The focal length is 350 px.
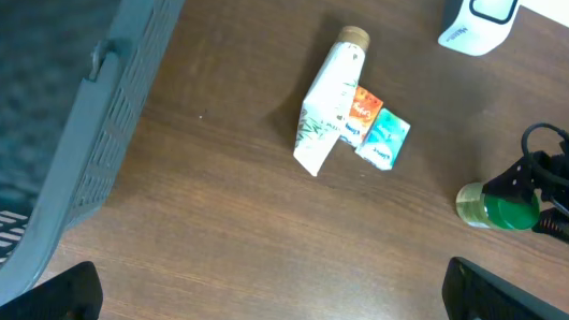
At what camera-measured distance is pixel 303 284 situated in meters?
0.473

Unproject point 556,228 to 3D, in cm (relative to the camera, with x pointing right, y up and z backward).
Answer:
(34.2, -8.6, -44.4)

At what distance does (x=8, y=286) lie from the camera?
0.184m

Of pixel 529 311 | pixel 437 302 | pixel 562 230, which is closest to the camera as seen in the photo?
pixel 529 311

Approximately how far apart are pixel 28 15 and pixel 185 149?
0.256 meters

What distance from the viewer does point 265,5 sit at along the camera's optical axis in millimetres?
510

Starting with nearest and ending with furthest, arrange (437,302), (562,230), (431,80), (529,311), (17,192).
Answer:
(529,311)
(17,192)
(562,230)
(437,302)
(431,80)

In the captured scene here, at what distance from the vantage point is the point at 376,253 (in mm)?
503

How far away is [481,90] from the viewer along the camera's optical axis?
582mm

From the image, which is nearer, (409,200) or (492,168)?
(409,200)

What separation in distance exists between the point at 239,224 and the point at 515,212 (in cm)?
34.7

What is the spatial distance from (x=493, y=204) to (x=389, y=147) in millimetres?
150

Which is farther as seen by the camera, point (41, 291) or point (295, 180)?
point (295, 180)

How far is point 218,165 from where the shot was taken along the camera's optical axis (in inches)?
18.31

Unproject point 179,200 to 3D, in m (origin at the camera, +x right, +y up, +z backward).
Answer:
(-0.136, -0.052, -0.448)

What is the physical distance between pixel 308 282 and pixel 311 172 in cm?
15.0

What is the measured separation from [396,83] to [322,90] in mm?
142

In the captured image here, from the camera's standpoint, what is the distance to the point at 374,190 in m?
0.514

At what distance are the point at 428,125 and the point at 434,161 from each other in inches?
2.27

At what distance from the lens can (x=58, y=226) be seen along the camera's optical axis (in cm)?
19.6

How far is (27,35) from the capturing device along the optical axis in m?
0.419

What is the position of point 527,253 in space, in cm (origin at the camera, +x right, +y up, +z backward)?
(38.8, -15.0, -56.3)

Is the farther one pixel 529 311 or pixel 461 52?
pixel 461 52
